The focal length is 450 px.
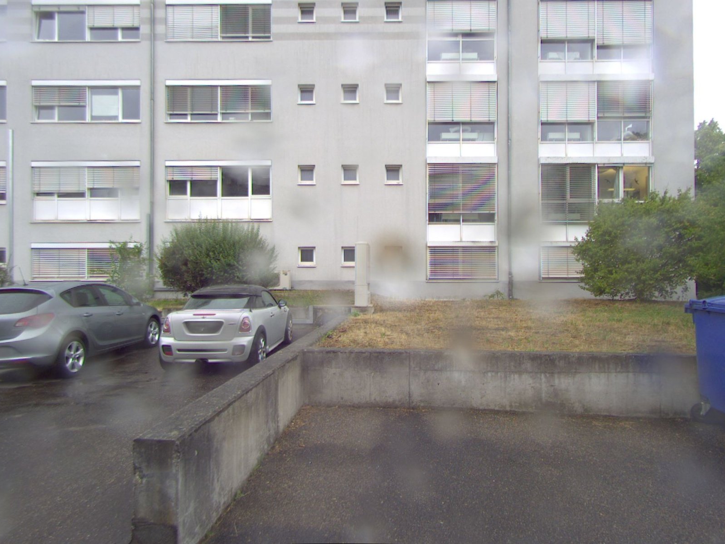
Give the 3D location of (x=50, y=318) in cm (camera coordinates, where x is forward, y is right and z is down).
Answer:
(658, -474, 68)

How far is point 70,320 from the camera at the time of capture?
6.96 meters

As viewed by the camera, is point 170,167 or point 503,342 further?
point 170,167

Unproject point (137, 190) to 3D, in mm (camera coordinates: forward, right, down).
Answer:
(16993, -8752, -3026)

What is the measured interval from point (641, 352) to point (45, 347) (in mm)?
7896

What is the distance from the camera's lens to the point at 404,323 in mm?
8269

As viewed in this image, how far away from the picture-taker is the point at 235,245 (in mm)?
12345

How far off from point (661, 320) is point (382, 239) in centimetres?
1035

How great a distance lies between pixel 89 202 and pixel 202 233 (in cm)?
732

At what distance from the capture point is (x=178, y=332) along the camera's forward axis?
23.2 ft

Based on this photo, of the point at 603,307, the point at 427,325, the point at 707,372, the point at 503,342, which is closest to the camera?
the point at 707,372

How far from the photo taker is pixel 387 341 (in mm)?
6093

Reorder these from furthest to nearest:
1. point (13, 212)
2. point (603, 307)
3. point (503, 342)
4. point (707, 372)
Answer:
1. point (13, 212)
2. point (603, 307)
3. point (503, 342)
4. point (707, 372)

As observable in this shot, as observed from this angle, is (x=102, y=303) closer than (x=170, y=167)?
Yes

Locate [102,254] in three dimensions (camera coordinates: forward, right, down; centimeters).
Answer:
(1706, -1016, -67)

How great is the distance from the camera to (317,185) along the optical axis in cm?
1726

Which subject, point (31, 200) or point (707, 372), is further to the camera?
point (31, 200)

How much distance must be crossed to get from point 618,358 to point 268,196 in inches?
566

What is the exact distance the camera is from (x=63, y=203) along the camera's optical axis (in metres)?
17.0

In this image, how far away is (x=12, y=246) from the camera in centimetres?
1680

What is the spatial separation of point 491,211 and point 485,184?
6.32 feet

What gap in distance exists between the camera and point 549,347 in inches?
207

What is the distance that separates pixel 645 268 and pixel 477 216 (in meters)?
8.60
